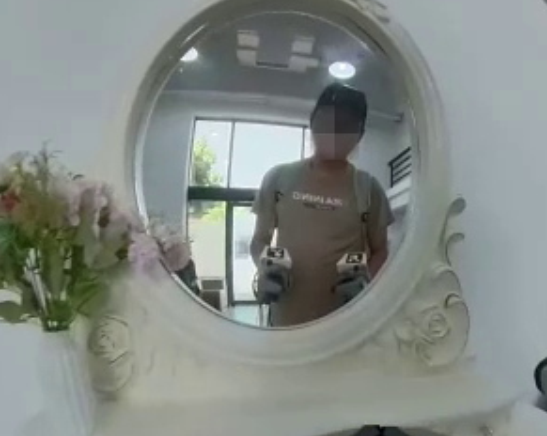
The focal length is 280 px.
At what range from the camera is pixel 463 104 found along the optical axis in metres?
0.496

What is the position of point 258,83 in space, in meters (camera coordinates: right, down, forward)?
(-0.033, -0.225, 0.495)

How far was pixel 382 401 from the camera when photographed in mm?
319

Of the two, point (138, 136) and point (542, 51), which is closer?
point (138, 136)

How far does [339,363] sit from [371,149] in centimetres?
35.8

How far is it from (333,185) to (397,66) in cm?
25.1

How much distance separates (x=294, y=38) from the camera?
50.5cm

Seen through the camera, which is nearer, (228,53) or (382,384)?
(382,384)

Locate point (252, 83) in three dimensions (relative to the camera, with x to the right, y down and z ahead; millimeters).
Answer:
(-42, -224, 494)

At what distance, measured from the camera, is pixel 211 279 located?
446 millimetres

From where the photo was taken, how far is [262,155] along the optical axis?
0.481 metres

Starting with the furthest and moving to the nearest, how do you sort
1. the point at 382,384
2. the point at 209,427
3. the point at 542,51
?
the point at 542,51 > the point at 382,384 > the point at 209,427

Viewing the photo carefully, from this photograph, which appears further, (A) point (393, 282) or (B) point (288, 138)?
(B) point (288, 138)

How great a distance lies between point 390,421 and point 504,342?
403mm

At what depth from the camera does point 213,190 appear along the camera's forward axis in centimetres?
46.9

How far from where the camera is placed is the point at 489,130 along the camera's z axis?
0.500 m

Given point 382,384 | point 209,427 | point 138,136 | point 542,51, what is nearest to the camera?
point 209,427

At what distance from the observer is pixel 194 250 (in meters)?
0.455

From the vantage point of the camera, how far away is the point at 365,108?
481mm

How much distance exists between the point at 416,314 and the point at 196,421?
361mm

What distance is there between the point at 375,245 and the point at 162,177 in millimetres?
346

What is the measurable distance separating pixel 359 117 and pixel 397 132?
0.070m

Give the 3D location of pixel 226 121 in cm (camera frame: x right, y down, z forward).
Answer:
(-7.8, -15.5, 48.5)
